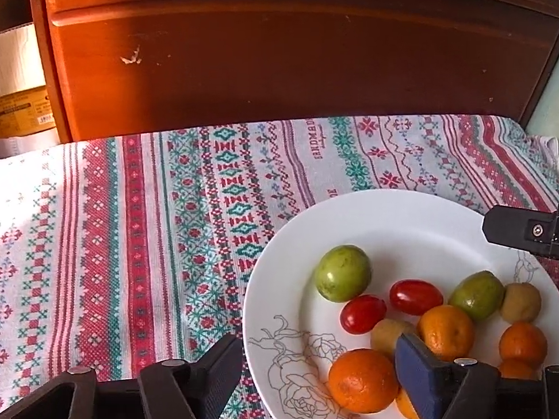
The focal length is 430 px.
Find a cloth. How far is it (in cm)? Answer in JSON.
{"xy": [113, 256], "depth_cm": 24.4}
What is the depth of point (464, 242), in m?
0.285
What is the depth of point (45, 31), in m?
0.235
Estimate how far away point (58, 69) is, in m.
0.260
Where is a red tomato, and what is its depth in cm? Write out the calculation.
Position in the image: (410, 295)
Endpoints: (389, 295), (443, 299)
Size in the image = sqrt((443 - 389)^2 + (299 - 295)^2) = 54 px
Physical size ≈ 3.1 cm
Distance = focal length * physical size / size in the image = 430 * 3.1 / 54 = 24.7 cm
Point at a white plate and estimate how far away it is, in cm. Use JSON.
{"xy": [413, 235], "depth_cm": 28.5}
